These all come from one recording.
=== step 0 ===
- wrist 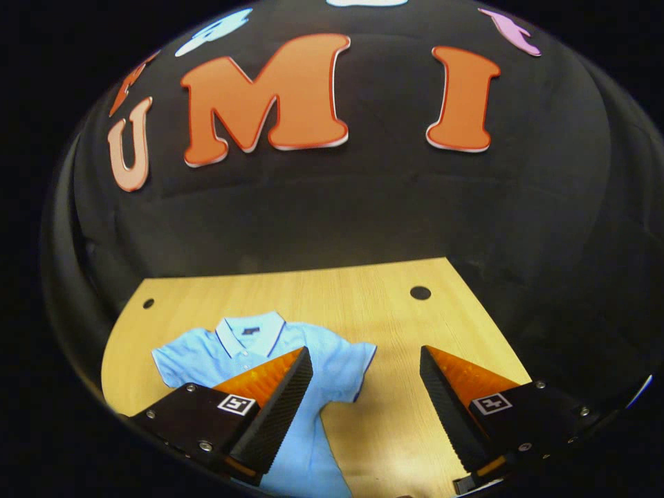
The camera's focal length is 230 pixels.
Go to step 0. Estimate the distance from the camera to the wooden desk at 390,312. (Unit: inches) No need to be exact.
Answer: Roughly 18 in
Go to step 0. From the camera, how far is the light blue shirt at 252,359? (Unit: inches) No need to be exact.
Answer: Roughly 14 in
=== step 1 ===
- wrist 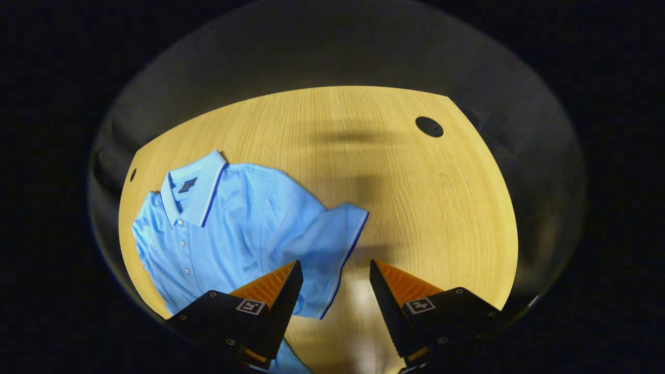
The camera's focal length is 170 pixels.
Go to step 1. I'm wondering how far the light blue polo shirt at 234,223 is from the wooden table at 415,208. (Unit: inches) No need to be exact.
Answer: Roughly 8 in
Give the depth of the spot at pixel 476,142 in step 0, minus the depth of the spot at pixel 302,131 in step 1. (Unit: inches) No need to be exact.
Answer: 4 in
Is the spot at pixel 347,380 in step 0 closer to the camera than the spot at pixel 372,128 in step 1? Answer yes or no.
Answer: No
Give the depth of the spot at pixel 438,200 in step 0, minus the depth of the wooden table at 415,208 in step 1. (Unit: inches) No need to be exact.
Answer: 11 in
